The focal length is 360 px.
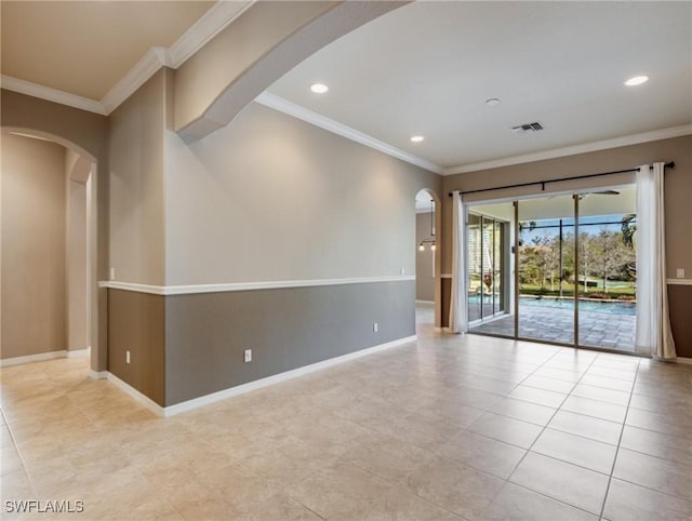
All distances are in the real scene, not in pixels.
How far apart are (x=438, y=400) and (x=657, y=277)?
3733mm

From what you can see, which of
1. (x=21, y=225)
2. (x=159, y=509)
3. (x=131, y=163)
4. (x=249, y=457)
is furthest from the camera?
(x=21, y=225)

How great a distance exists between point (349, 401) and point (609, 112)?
4.50 metres

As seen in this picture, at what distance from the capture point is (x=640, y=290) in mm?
4906

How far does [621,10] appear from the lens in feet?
8.31

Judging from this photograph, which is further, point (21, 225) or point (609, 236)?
point (609, 236)

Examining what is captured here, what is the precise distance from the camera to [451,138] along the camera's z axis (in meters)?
5.18

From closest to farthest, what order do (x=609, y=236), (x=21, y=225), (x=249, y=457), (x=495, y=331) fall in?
(x=249, y=457) → (x=21, y=225) → (x=609, y=236) → (x=495, y=331)

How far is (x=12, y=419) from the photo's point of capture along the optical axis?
298 cm

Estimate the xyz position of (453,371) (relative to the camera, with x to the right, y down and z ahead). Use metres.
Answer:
(1.31, 1.35, 4.34)

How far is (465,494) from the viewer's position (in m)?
2.03

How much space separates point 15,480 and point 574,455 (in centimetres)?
358

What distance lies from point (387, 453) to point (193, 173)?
2.83m

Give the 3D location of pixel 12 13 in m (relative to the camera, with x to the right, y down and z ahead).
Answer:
(-2.37, -1.75, 2.53)

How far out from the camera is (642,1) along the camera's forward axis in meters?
2.46

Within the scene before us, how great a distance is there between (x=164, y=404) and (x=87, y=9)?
121 inches

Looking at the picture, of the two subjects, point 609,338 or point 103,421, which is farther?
point 609,338

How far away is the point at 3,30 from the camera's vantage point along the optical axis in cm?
270

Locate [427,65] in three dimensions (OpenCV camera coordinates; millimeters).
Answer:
(742, -1773, 3242)

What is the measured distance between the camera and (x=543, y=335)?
6203 mm

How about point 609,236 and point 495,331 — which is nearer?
point 609,236

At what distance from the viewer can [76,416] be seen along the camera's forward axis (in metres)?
3.06

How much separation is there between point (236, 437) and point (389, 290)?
3.34 m
